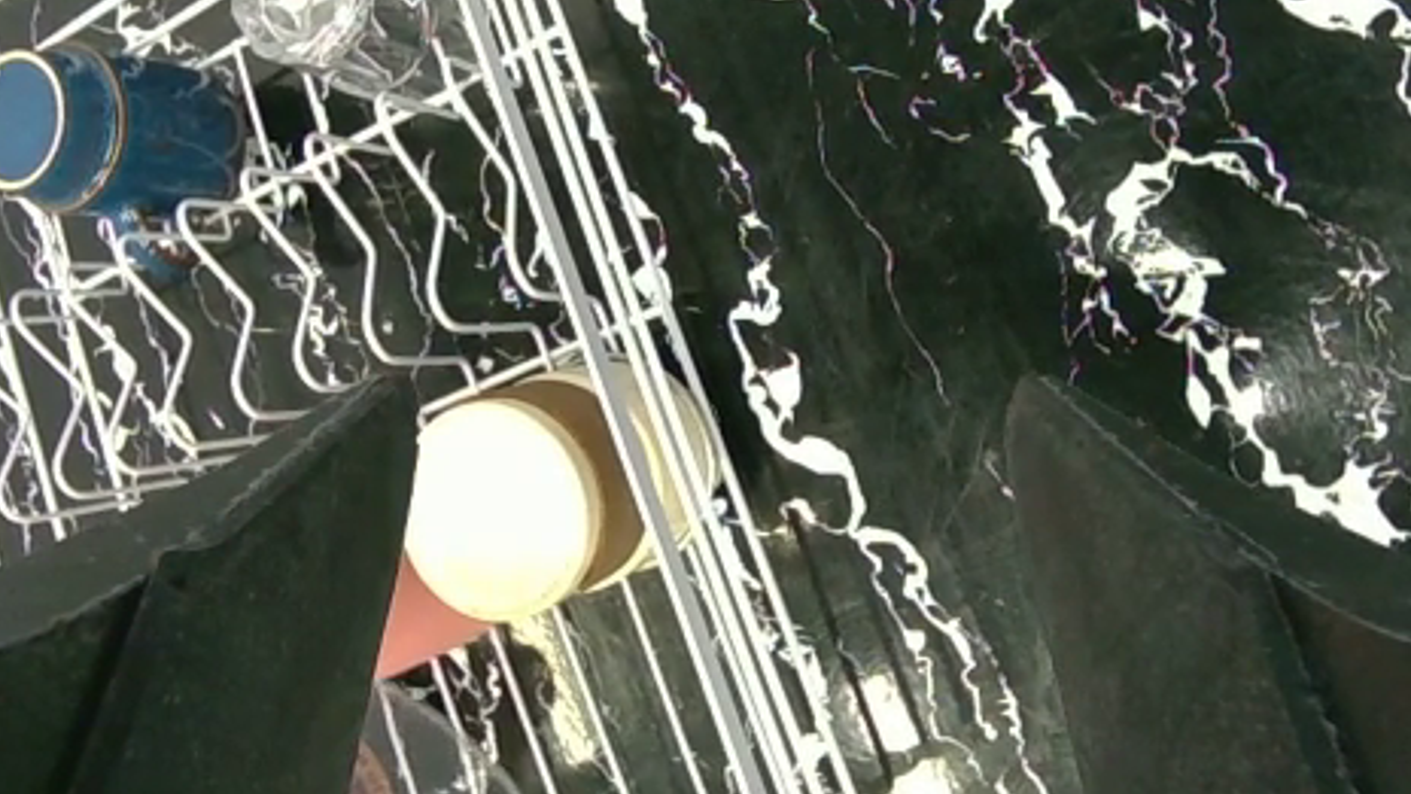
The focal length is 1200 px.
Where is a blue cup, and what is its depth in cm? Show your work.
Location: (80, 132)
Edge pixels: (97, 213), (115, 59)
Apparent size = √((115 - 97)² + (213 - 59)²) = 155 px
True size ≈ 5.7 cm
Depth = focal length · true size / apparent size = 1200 · 5.7 / 155 = 44.1 cm
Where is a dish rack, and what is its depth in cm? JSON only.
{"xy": [457, 238], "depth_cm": 47.6}
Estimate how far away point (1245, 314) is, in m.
0.369
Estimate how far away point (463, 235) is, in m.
0.475
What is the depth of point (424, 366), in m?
0.483
